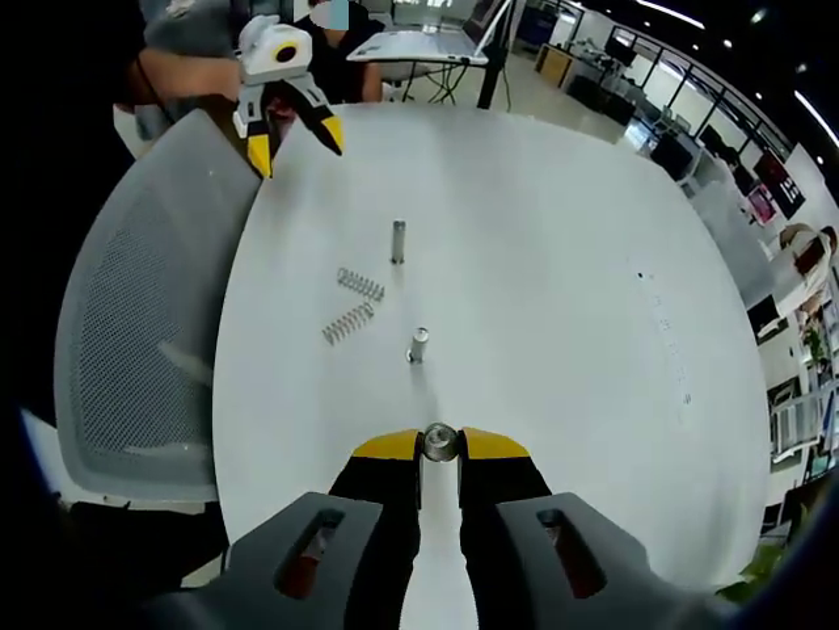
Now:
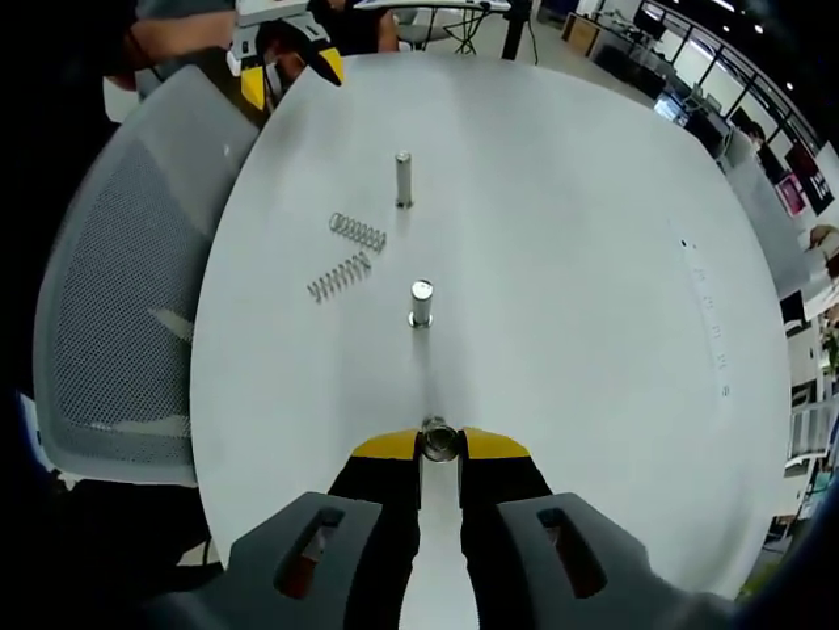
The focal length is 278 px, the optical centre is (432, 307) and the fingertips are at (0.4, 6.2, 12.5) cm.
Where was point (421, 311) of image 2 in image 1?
[418, 350]
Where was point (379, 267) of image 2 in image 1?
[380, 313]
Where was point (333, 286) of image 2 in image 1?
[343, 330]
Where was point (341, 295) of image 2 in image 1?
[350, 337]
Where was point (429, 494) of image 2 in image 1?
[429, 494]
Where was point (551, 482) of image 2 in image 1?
[549, 482]
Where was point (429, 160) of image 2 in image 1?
[419, 217]
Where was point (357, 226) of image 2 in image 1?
[360, 279]
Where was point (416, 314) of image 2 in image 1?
[413, 351]
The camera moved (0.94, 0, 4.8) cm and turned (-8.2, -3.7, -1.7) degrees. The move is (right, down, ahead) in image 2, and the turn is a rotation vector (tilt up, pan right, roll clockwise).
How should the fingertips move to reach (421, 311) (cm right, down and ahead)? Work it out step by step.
Same point in image 1: (418, 350)
Lens distortion: small
Without the rotation = (418, 350) rotated by (8.2, 3.7, 1.7) degrees = (435, 310)
Parallax in x = 435 − 421 = 14 px
Pixels from centre = 435 − 432 = 3 px
Depth = (focal length × move right − pixels from centre × move ahead) / parallax = (278 × 0.94 − 3 × 4.8) / 14 = (261.32 − 14.4) / 14 = 246.92 / 14 = 17.6 cm
Right of the camera = (x − centre x) × depth / focal length = (421 − 432) × 17.6 / 278 = -0.7 cm
Down from the camera = (y − centre y) × depth / focal length = (311 − 307) × 17.6 / 278 = 0.3 cm
From the fingertips = (right, down, depth) − fingertips = (-0.7, 0.3, 17.6) − (0.4, 6.2, 12.5) = (-1.1, -5.9, 5.1) cm
Between the fingers? no
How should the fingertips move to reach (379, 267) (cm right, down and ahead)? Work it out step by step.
Same point in image 1: (380, 313)
Lens distortion: small
Without the rotation = (380, 313) rotated by (8.2, 3.7, 1.7) degrees = (399, 272)
Parallax in x = 399 − 379 = 20 px
Pixels from centre = 399 − 432 = -33 px
Depth = (focal length × move right − pixels from centre × move ahead) / parallax = (278 × 0.94 − (-33) × 4.8) / 20 = (261.32 − (-158.4)) / 20 = 419.72 / 20 = 21.0 cm
Right of the camera = (x − centre x) × depth / focal length = (379 − 432) × 21.0 / 278 = -4.0 cm
Down from the camera = (y − centre y) × depth / focal length = (267 − 307) × 21.0 / 278 = -3.0 cm
From the fingertips = (right, down, depth) − fingertips = (-4.0, -3.0, 21.0) − (0.4, 6.2, 12.5) = (-4.4, -9.2, 8.5) cm
Between the fingers? no
